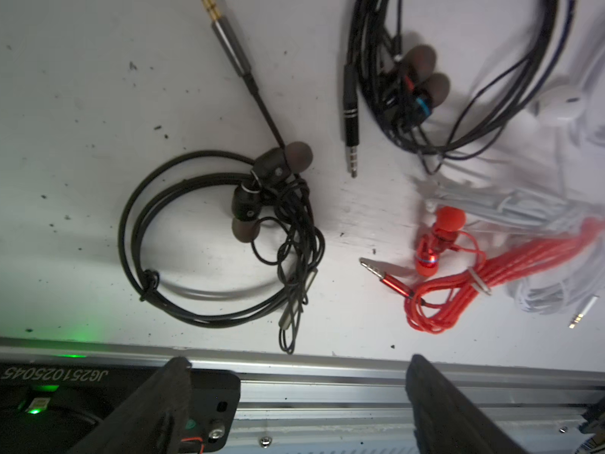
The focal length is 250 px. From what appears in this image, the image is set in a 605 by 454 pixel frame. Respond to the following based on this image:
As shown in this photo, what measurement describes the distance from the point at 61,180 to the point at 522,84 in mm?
194

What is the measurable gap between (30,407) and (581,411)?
505 mm

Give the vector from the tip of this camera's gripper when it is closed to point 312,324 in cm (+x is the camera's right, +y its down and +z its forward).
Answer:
(0.7, 0.7, 6.2)

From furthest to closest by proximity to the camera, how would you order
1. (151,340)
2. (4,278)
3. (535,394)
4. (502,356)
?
(535,394) → (502,356) → (151,340) → (4,278)

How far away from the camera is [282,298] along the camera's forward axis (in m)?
0.132

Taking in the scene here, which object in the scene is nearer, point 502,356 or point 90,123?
point 90,123

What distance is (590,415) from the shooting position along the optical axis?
11.98 inches

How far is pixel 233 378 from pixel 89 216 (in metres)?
0.119

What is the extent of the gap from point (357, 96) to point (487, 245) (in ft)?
0.392

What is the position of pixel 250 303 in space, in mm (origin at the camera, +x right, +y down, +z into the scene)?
(-29, 40, 142)

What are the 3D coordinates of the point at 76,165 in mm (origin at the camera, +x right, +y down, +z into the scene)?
(-87, -22, 96)

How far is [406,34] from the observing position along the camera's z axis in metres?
0.097

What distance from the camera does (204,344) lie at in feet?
0.494

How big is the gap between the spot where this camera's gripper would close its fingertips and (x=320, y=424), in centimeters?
15.7

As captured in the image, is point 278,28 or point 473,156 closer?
point 278,28

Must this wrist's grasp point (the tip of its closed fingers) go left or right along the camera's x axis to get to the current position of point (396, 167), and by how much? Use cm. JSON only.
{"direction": "right", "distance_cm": 4.6}

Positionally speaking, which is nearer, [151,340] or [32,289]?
[32,289]

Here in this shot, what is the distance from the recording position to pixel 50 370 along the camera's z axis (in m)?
0.132

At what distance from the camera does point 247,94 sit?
96 mm

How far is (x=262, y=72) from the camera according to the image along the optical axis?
0.093m

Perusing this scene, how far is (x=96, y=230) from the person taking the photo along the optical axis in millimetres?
109

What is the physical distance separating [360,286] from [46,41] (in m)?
0.162

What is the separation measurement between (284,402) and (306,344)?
0.061 meters

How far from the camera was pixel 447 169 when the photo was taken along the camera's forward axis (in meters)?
0.126

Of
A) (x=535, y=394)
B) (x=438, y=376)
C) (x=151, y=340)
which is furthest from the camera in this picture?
(x=535, y=394)

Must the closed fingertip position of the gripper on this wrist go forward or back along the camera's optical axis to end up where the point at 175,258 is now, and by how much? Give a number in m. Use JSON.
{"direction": "forward", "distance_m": 0.026}

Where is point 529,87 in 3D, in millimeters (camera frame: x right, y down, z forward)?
(101, -58, 114)
